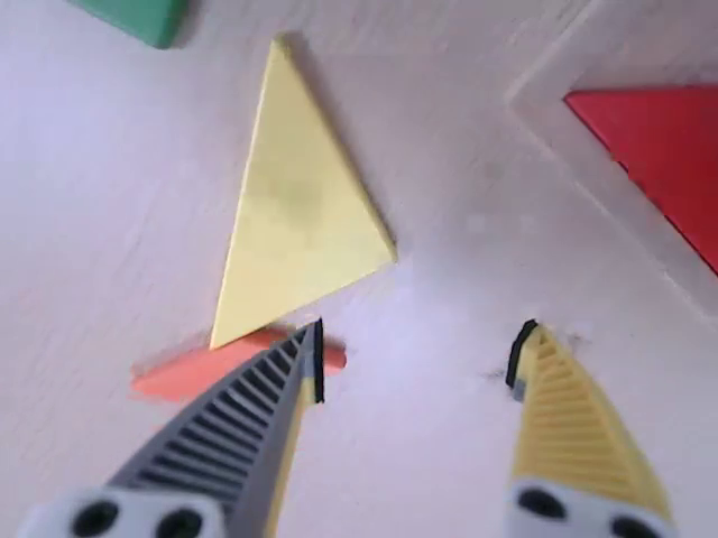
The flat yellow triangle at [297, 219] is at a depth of 14.4 centimeters.
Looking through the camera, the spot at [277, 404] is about 9.7 centimeters away.
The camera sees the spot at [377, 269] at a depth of 15.2 centimeters.
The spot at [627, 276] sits 15.4 centimeters from the camera.
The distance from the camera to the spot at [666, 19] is 11.9 centimeters.
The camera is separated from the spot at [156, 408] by 17.6 centimeters.
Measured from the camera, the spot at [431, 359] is 16.7 centimeters away.
